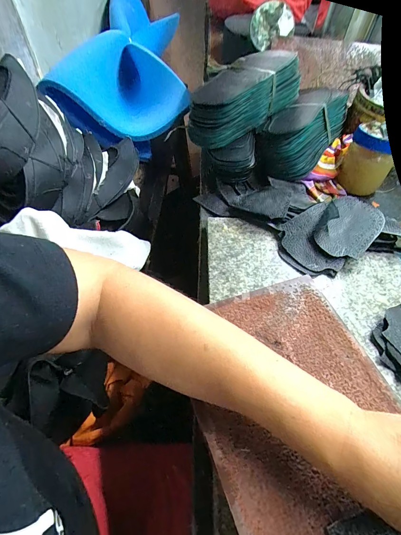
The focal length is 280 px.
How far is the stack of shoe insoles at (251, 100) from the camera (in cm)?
49.2
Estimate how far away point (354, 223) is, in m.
0.38
